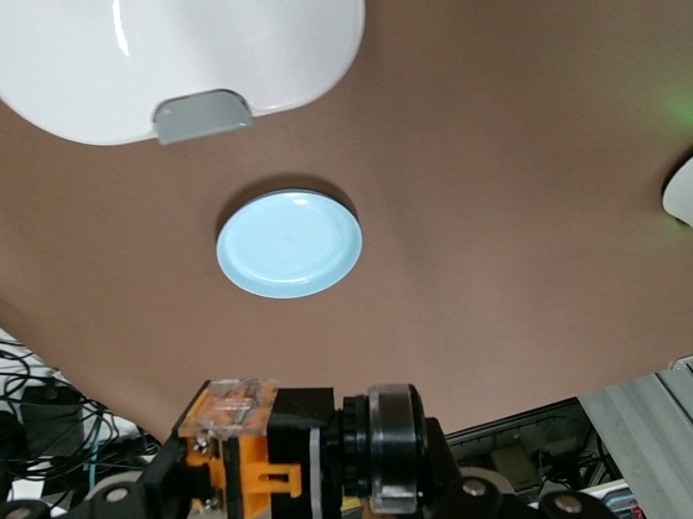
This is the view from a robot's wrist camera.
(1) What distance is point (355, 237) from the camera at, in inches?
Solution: 25 inches
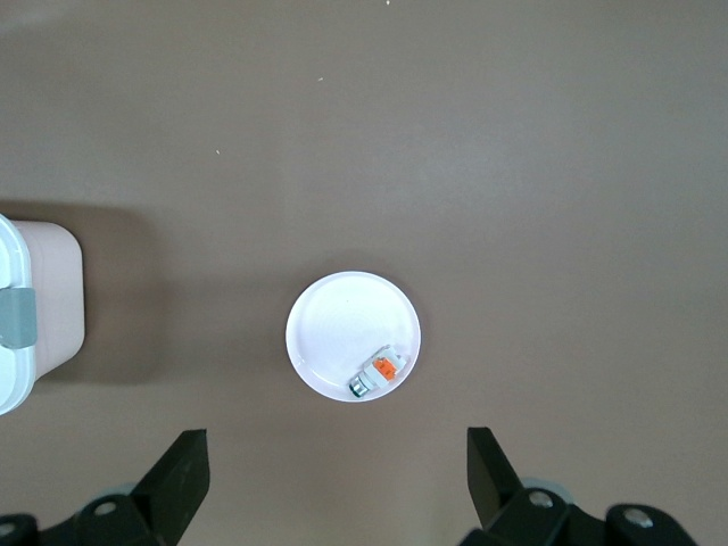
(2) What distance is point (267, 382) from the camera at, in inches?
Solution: 25 inches
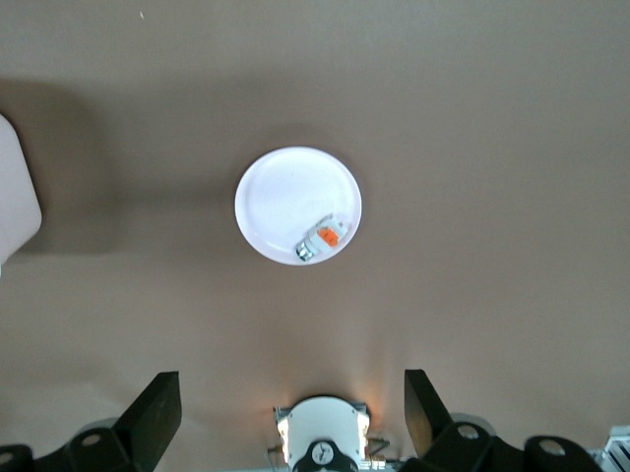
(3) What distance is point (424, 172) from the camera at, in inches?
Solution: 22 inches
